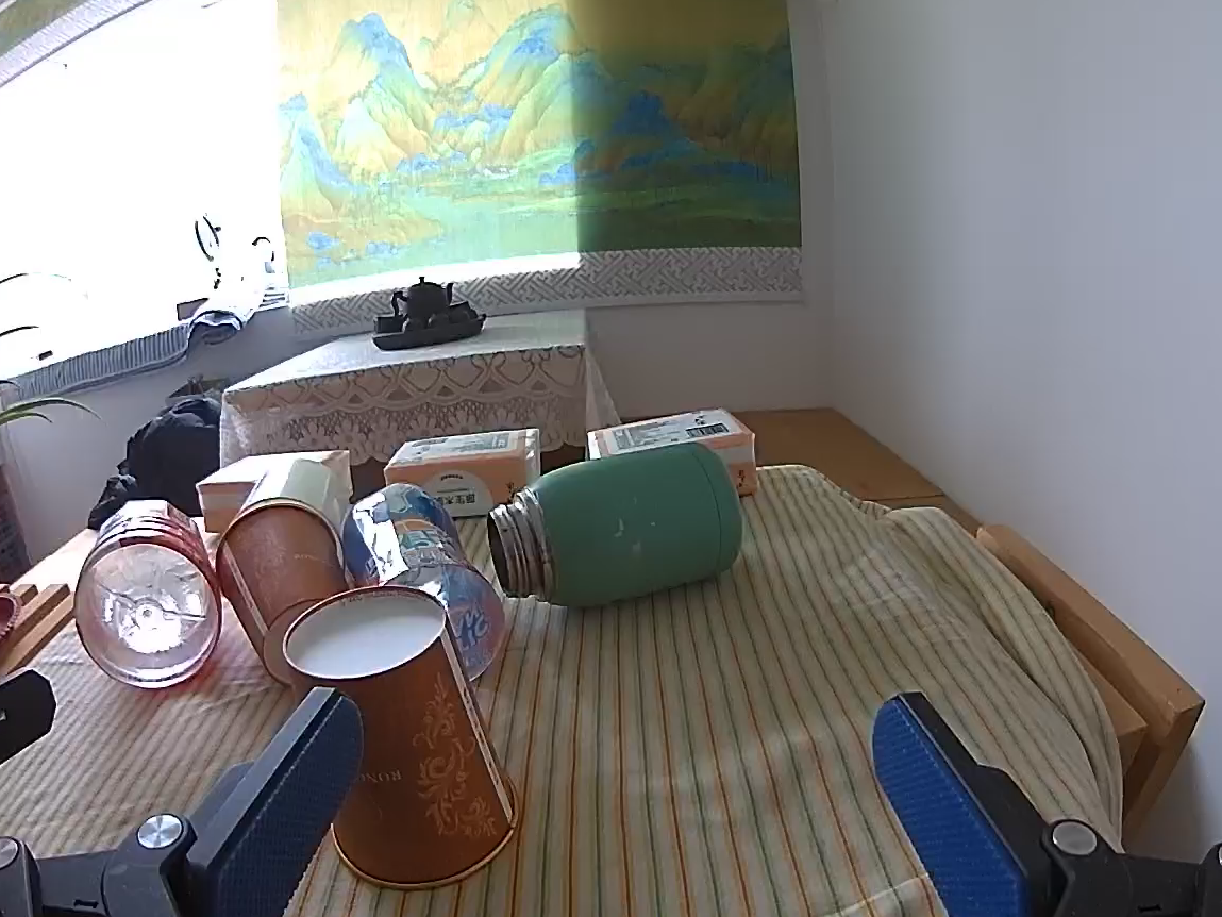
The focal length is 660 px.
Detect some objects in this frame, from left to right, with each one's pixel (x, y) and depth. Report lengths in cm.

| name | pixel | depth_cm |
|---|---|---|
| clear plastic bottle | [148, 604] | 26.6 |
| tissue box | [221, 495] | 45.0 |
| brown paper cup | [280, 556] | 28.8 |
| black teapot | [425, 313] | 130.6 |
| brown paper cup | [430, 802] | 18.0 |
| tissue box | [472, 474] | 45.9 |
| white lace tablecloth | [539, 370] | 108.9 |
| green thermos bottle | [588, 533] | 31.4 |
| tissue box | [719, 430] | 45.4 |
| wooden chair | [1154, 713] | 24.6 |

